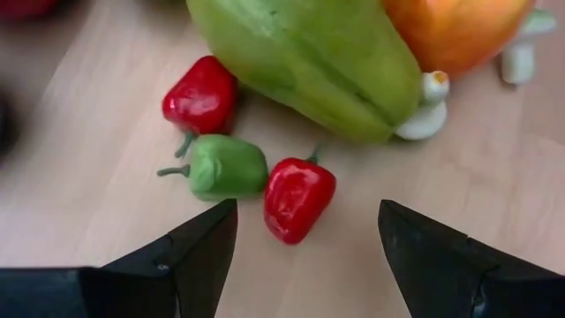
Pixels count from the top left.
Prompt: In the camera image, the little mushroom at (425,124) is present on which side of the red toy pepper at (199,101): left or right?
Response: right

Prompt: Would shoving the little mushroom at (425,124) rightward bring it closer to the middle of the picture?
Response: no

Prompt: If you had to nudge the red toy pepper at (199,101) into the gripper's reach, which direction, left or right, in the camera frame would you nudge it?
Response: right

